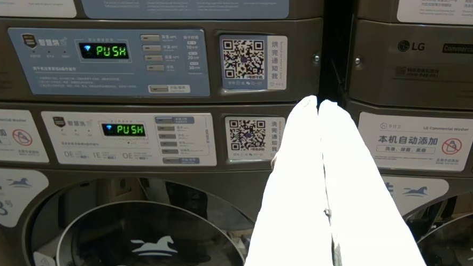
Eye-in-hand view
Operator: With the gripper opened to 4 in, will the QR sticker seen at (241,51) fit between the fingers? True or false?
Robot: True
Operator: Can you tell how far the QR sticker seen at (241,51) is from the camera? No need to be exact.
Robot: 21 in
